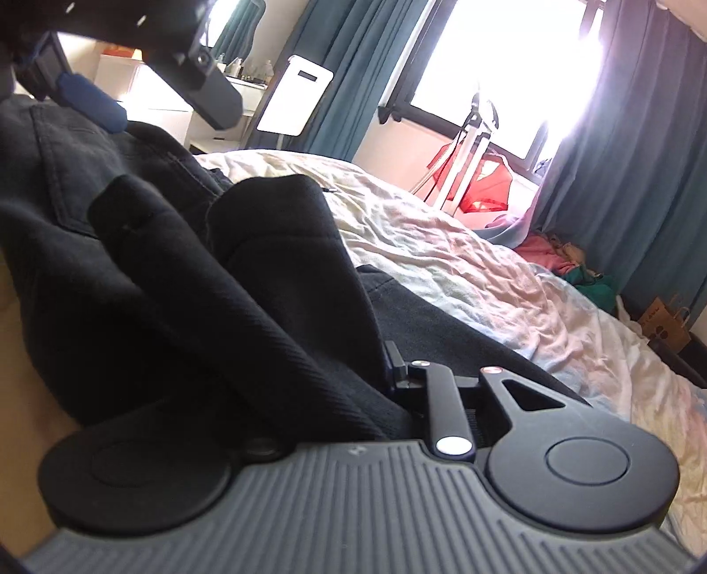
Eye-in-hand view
- depth from camera for the point at (514,294)
Give it in m.
- Its depth is about 0.534 m.
- So how far away from us is the rumpled pastel sheet at (464,256) in this picture in m?
- Around 0.576 m.
- So which is further, the point at (376,141) or the point at (255,415)?
- The more distant is the point at (376,141).
- I'd like the distance from the camera to the point at (548,166). Give it in m.
- The camera is 1.296 m from the point at (548,166).
- Is the point at (246,170) in front of the point at (529,277), as seen from the camera?
- Yes
- Give me the depth of the point at (509,320). Give it in m.
- I'd estimate 0.443 m.
- Give the 3D distance separating the point at (514,294) and the rumpled pastel sheet at (464,256). Give it in m.
- It's about 0.114 m.
